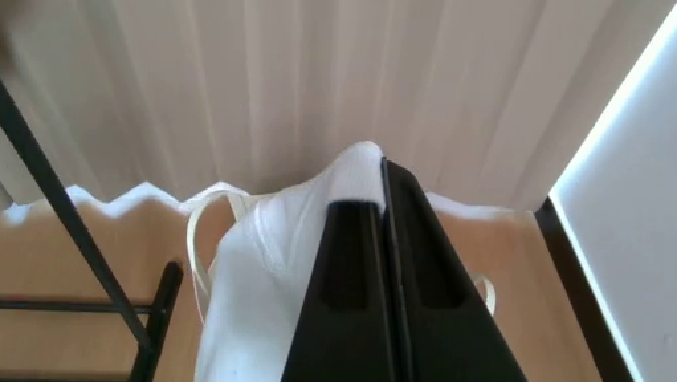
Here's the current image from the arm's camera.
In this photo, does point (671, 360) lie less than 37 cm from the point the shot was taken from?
No.
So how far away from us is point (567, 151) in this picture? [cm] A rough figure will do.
104 cm.
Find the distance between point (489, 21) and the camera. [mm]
823 mm.
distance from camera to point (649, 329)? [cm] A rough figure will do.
82 cm.
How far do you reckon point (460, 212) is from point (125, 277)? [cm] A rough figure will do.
89 cm.
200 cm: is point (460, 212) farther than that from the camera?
No.
